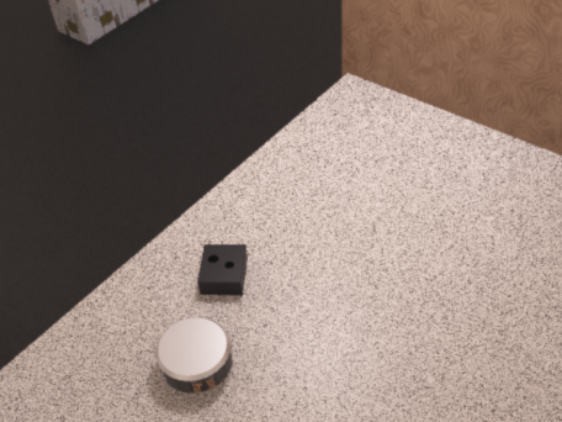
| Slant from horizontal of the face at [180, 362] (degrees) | 0 degrees |
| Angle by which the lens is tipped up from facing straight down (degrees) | 45 degrees |
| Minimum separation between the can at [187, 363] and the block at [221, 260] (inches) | 2 in |
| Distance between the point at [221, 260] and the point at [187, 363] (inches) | 6 in |
